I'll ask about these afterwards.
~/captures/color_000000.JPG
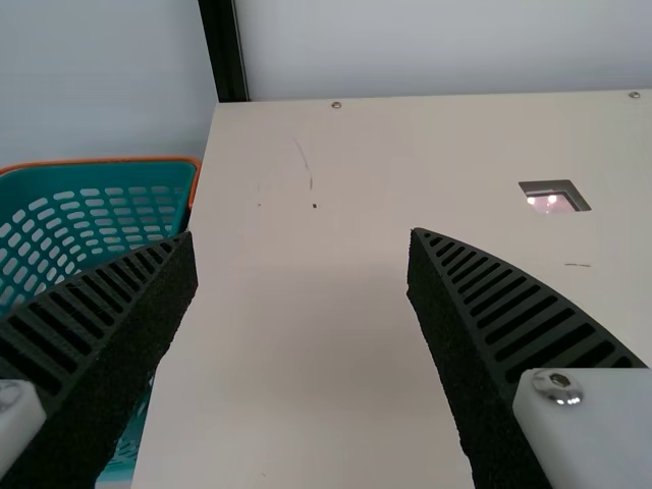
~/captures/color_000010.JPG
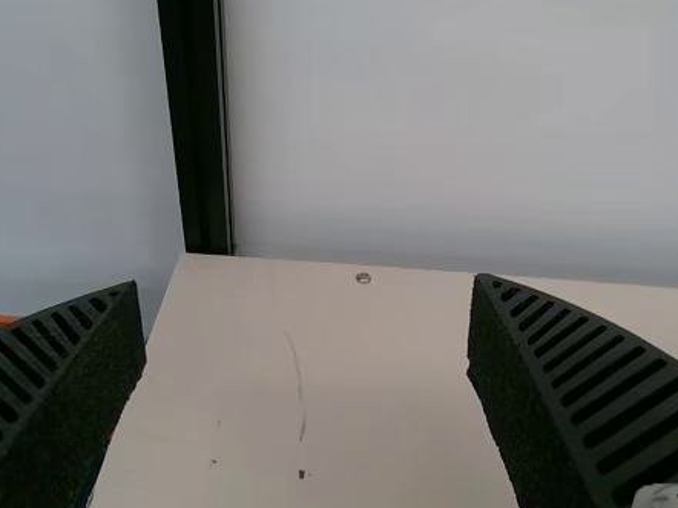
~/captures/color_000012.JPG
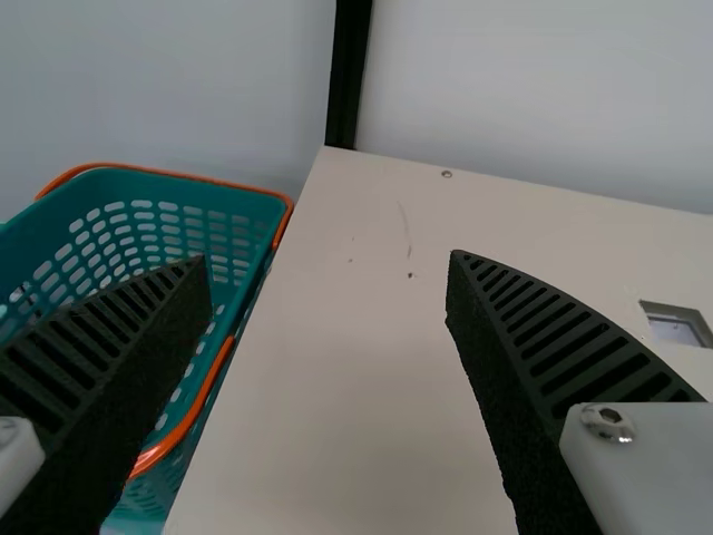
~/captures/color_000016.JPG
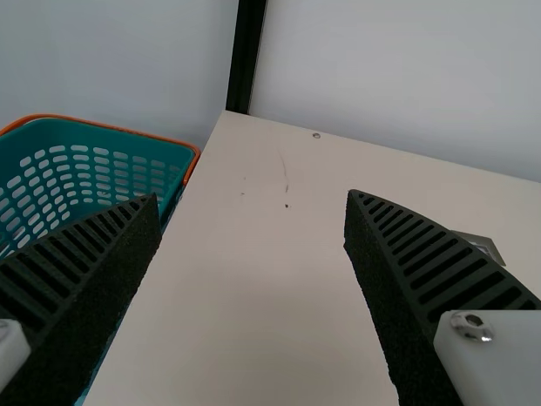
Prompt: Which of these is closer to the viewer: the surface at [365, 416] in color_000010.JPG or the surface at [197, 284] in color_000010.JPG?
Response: the surface at [365, 416] in color_000010.JPG

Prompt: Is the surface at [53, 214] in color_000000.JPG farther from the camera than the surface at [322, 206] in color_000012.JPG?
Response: yes

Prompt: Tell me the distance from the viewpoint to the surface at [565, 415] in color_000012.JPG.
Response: 0.079 m

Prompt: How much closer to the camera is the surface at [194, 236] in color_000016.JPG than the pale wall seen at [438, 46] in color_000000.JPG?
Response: 0.200 m

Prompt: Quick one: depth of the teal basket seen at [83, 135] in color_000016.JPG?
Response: 0.574 m

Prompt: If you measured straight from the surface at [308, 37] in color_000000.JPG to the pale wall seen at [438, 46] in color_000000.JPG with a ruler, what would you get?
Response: 0.188 m

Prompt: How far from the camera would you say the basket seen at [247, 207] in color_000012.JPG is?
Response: 0.574 m

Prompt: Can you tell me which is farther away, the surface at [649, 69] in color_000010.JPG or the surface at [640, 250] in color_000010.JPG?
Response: the surface at [640, 250] in color_000010.JPG

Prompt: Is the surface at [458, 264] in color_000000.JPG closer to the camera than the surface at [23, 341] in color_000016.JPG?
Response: no

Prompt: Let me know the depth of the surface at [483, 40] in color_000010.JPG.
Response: 0.475 m

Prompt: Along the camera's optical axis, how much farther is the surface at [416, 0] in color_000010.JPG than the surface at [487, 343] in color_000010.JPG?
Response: 0.337 m

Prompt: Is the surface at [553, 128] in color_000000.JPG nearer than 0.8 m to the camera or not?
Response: yes

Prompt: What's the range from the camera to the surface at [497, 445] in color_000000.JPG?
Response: 0.074 m

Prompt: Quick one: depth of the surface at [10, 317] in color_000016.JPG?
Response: 0.074 m

